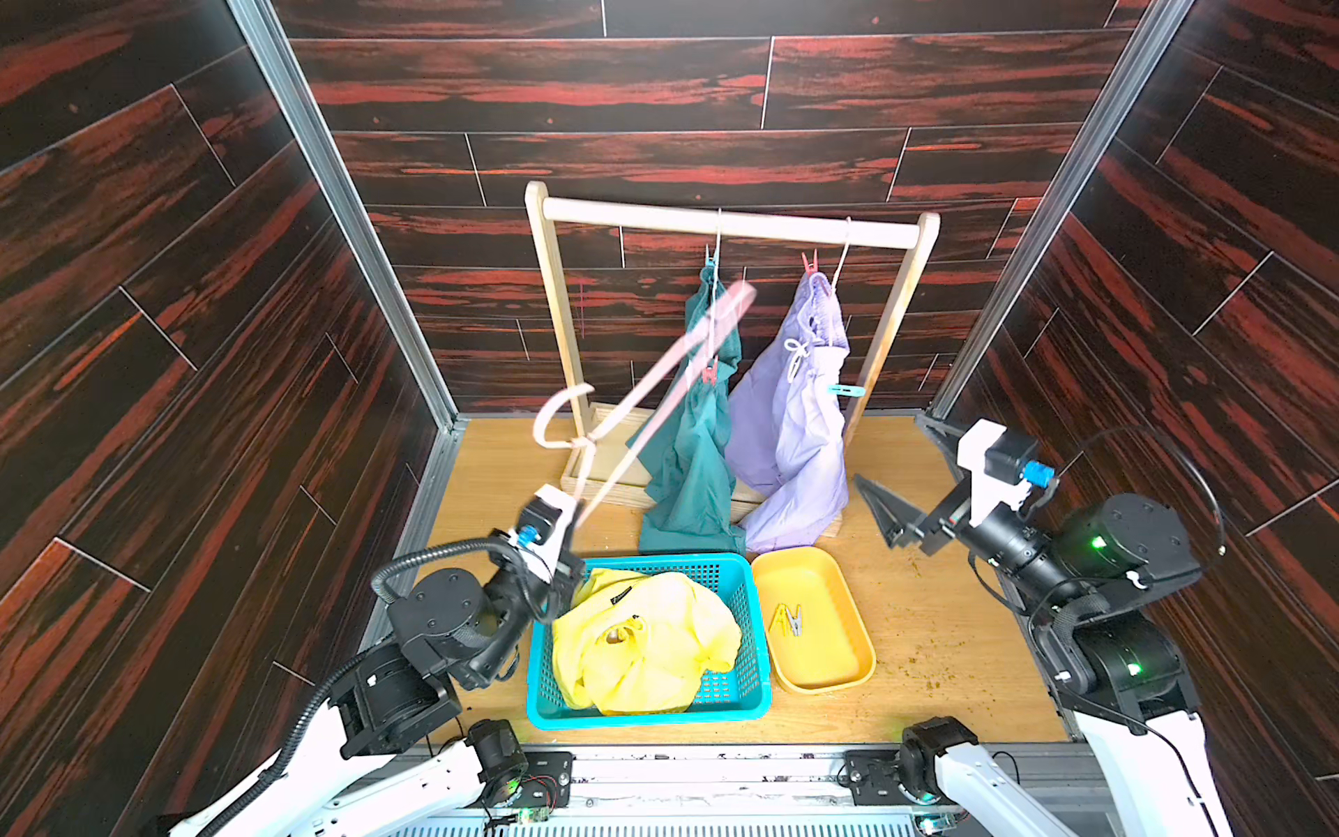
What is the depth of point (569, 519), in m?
0.476
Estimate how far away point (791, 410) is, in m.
0.796
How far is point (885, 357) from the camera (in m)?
0.779
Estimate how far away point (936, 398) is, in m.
1.212
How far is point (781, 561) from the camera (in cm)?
91.3
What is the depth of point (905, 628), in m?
0.904
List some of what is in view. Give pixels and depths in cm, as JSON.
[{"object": "yellow clothespin", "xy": [781, 621], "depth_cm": 89.4}, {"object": "yellow plastic tray", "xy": [816, 628], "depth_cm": 88.8}]
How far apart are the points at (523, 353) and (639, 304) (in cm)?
28.4
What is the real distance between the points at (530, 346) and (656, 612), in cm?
62.9
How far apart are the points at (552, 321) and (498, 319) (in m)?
0.246
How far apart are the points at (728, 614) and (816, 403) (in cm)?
36.4
